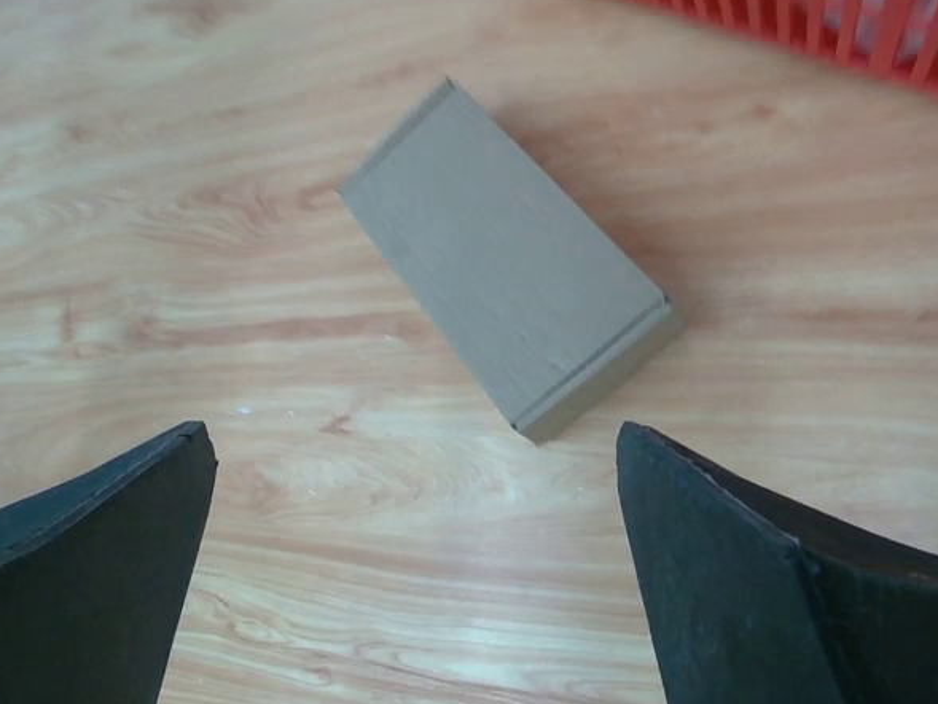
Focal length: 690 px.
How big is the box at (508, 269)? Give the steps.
Real size ≈ 18.4 cm
Opposite edges: (392, 136), (612, 388)
Size in pixels = √((612 - 392)² + (388 - 136)²) = 335 px
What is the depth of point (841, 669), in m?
0.07
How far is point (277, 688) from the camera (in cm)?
40.7
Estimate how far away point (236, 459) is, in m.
0.46
